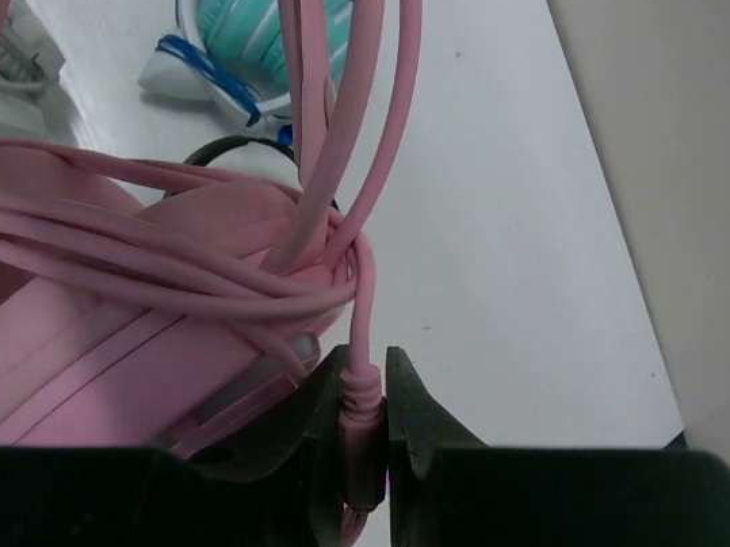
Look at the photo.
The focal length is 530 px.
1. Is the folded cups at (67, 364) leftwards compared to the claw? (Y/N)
Y.
